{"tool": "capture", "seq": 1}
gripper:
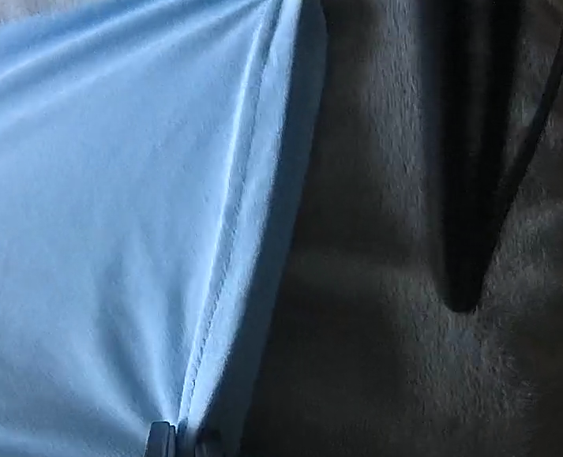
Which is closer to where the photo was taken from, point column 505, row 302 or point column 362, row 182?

point column 505, row 302

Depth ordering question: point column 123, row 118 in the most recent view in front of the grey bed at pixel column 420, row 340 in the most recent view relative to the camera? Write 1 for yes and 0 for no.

0

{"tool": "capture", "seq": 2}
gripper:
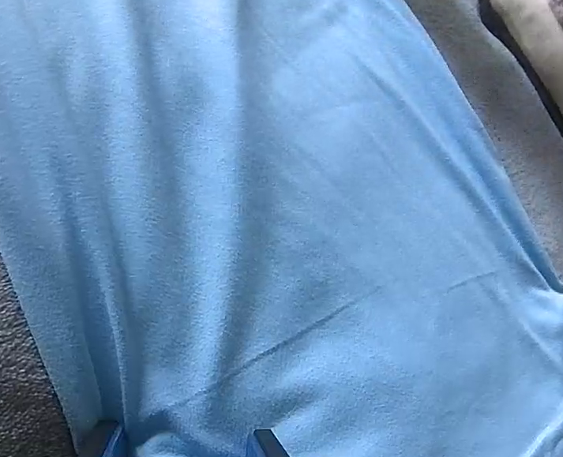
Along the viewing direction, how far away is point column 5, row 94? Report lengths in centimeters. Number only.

18.4

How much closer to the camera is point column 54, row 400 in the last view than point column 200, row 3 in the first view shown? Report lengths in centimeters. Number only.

12.4

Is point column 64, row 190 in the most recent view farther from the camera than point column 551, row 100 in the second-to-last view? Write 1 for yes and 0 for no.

0

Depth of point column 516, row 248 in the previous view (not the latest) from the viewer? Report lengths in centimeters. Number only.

19.0

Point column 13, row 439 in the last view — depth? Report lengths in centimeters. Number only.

14.9

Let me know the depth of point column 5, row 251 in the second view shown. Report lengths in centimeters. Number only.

16.8

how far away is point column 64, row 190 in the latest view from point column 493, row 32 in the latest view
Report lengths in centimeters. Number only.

38.1

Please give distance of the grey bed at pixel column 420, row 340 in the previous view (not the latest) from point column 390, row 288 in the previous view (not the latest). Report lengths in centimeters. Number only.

2.0

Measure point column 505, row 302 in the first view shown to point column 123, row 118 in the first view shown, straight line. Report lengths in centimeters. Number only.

17.6

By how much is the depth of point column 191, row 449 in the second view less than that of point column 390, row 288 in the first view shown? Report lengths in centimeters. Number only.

2.9

